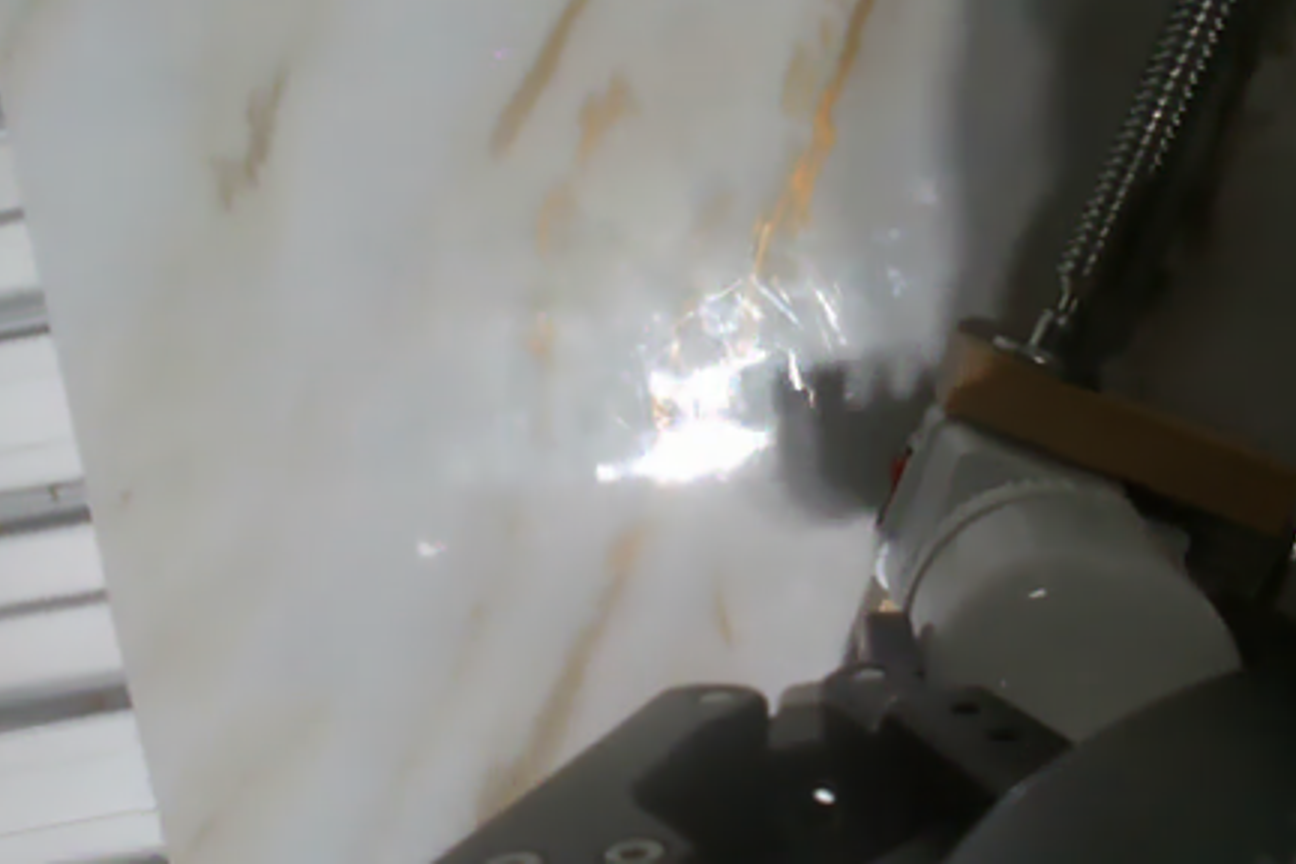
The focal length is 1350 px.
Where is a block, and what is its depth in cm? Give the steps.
Pixel: (1129, 436)
Endpoints: (948, 373), (1295, 506)
Size in the image = √((1295 - 948)² + (506 - 373)²) = 372 px
True size ≈ 7.4 cm
Depth = focal length · true size / size in the image = 1350 · 7.4 / 372 = 26.9 cm
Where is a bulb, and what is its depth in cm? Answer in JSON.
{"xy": [1036, 610], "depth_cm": 19.3}
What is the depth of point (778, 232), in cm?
30.6
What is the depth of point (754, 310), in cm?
30.7
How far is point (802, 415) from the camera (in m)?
0.31
